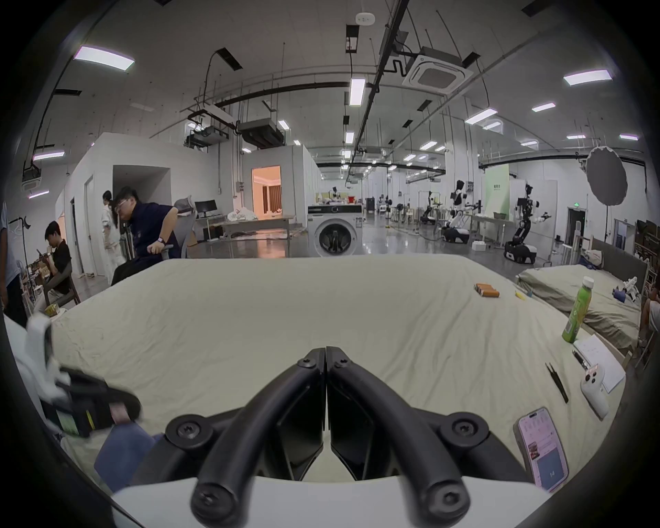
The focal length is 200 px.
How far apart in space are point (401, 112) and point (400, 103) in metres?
0.737

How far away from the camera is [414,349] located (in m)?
0.350

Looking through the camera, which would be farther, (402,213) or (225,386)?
(402,213)

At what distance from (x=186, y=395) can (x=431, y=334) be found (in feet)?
1.682

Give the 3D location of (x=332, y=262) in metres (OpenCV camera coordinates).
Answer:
(0.011, -0.010, 0.942)

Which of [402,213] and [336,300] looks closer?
[336,300]

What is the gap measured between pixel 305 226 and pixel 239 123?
4.227m

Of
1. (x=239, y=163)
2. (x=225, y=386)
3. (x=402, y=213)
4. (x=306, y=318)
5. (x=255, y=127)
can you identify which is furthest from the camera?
(x=402, y=213)

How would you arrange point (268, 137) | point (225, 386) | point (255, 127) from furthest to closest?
point (268, 137), point (255, 127), point (225, 386)

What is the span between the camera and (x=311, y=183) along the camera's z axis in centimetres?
726.0

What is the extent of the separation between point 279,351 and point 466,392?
1.186 feet

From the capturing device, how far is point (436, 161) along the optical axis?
6.878 meters

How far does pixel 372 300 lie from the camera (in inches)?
22.13

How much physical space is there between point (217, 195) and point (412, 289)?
7.112 m

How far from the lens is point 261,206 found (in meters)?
7.113

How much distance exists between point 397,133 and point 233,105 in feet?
22.344

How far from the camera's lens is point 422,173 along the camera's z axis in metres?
6.914

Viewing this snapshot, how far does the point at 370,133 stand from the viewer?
291.33 inches

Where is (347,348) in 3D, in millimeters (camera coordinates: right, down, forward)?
(35, 171, 376)

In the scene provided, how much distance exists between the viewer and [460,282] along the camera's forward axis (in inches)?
25.45

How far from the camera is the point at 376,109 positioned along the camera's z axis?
6.281m

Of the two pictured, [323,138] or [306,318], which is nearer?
[306,318]

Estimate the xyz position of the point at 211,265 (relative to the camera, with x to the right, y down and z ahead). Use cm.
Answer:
(-65.4, 0.6, 94.7)
